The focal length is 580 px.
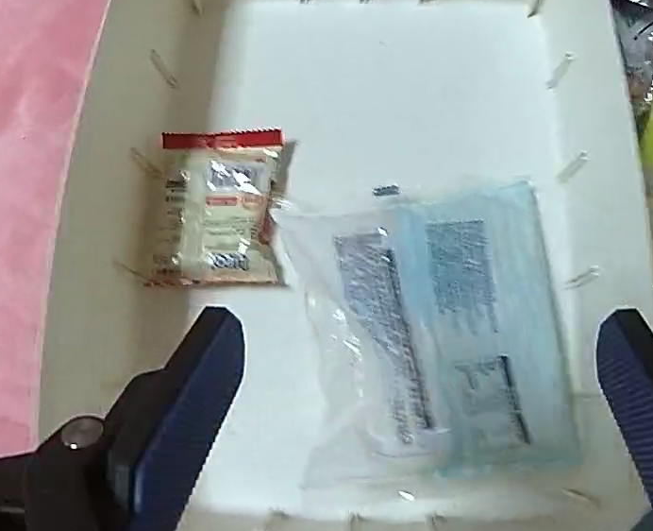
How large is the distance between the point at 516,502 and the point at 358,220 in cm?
16.3

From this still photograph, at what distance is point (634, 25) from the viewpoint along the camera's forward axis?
31.2 cm

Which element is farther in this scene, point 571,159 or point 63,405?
point 571,159

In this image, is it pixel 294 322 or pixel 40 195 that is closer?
pixel 294 322

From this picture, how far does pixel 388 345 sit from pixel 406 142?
0.402 feet

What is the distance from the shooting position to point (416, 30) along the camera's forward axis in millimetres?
330

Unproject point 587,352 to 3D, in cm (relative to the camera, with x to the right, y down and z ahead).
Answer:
(12.5, 4.6, 26.2)

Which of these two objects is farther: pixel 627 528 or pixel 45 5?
pixel 45 5

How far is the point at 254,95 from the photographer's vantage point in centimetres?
33.0

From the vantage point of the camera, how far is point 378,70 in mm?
327

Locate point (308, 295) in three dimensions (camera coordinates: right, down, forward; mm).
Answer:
(-9, 15, 297)

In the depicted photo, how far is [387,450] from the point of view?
247 millimetres

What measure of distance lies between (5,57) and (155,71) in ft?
1.053

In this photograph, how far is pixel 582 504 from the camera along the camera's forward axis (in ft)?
0.806

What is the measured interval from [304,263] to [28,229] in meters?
0.313

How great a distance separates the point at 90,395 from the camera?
25.0 centimetres

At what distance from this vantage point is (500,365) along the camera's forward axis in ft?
0.852

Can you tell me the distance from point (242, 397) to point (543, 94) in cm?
23.9

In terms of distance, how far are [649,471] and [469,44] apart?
11.67 inches

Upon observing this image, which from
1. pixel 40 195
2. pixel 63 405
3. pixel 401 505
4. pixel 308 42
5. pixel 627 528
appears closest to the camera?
pixel 627 528

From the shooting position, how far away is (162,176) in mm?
311

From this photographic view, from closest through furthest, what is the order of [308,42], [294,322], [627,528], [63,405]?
1. [627,528]
2. [63,405]
3. [294,322]
4. [308,42]

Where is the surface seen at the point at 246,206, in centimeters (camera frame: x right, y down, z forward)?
(-4.2, -3.0, 29.9)
